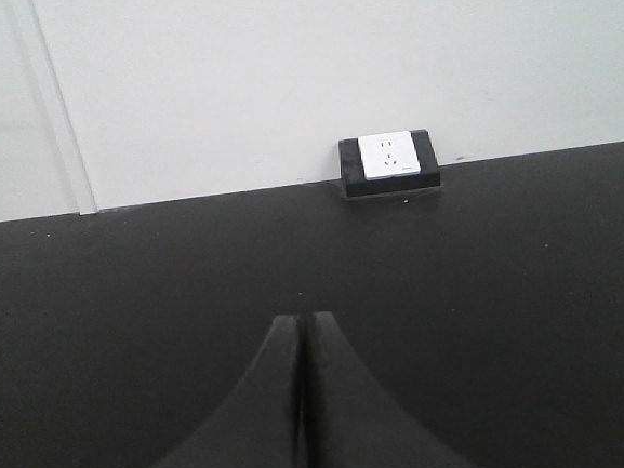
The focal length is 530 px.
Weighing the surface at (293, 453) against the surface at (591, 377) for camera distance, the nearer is the surface at (293, 453).
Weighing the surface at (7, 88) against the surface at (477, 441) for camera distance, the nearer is the surface at (477, 441).
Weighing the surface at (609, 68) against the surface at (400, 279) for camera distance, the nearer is the surface at (400, 279).
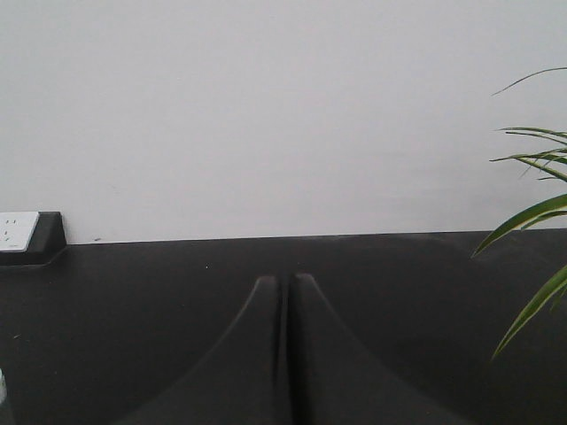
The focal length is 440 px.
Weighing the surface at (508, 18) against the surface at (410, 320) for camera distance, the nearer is the surface at (410, 320).
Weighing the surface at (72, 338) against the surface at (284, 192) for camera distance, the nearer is the surface at (72, 338).
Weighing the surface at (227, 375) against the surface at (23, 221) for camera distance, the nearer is the surface at (227, 375).
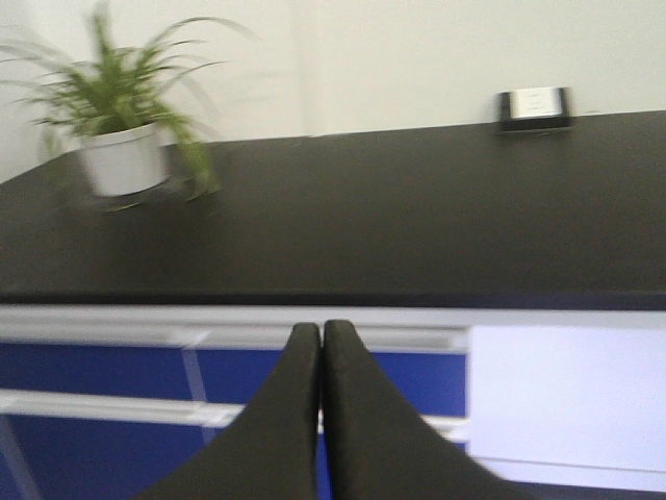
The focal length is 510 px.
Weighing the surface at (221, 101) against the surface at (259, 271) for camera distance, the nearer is the surface at (259, 271).
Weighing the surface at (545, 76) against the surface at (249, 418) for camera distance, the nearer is the surface at (249, 418).
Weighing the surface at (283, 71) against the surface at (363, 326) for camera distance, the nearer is the surface at (363, 326).
